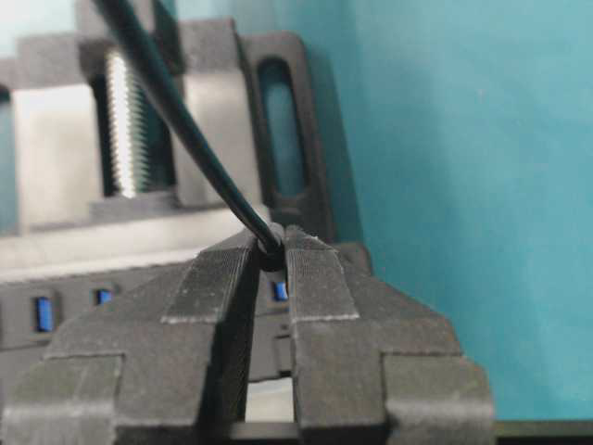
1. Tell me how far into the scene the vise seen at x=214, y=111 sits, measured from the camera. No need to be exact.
258 millimetres
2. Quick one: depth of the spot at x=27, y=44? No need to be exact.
263 millimetres
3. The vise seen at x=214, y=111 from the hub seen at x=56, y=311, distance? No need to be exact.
105 millimetres
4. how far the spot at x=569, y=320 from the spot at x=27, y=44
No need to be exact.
273 millimetres
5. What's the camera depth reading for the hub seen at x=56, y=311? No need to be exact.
209 millimetres
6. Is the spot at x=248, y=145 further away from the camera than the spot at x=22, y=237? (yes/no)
Yes
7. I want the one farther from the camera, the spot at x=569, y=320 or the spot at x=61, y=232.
The spot at x=569, y=320
